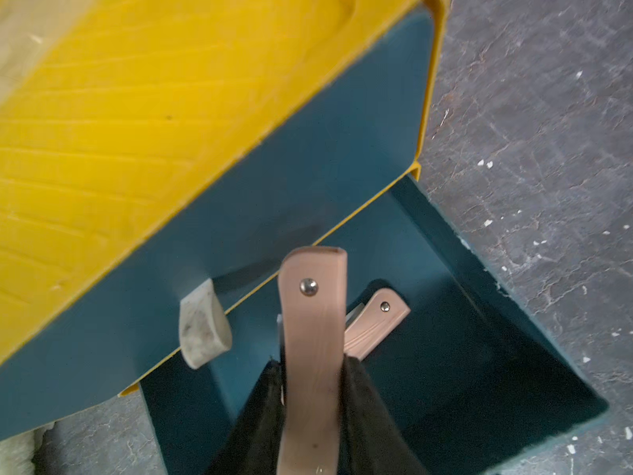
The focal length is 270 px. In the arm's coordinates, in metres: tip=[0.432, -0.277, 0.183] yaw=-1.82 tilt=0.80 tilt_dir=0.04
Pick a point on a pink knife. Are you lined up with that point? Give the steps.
Pink knife: at (313, 329)
Going straight down, the gripper lands at: (311, 377)
Gap right in the picture ≈ 0.008 m
Gap up in the picture ≈ 0.017 m
Picture right, in the arm's axes = (cos(yaw), sin(yaw)) = (cos(-1.82), sin(-1.82)) = (-0.247, -0.969)
Picture up, in the arm's axes = (-sin(yaw), cos(yaw)) = (0.969, -0.247)
Move = gap right * picture right + gap up * picture up = 0.008 * (-0.247, -0.969) + 0.017 * (0.969, -0.247) = (0.014, -0.012) m
Goal = tip + move = (0.432, -0.277) + (0.014, -0.012) = (0.446, -0.289) m
Length of the move = sqrt(0.014^2 + (-0.012)^2) = 0.018 m
Lined up (within 0.02 m)? 0.018 < 0.02, so yes
